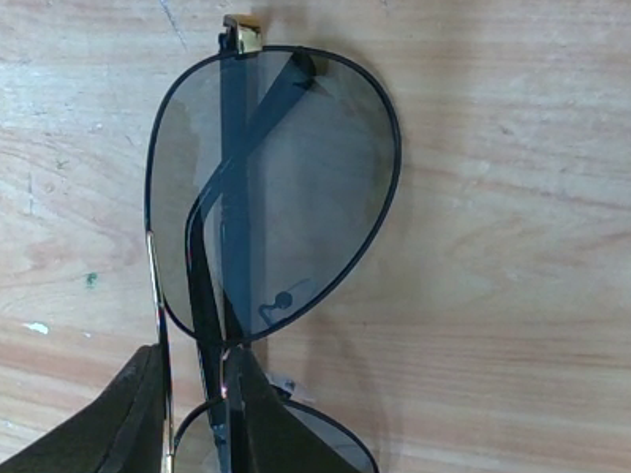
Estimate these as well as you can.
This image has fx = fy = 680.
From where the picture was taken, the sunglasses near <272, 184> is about 15 cm away.
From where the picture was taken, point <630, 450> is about 17 cm away.
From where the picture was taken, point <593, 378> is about 16 cm away.
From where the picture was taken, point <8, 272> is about 18 cm away.
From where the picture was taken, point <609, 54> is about 14 cm away.
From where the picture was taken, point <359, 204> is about 16 cm away.
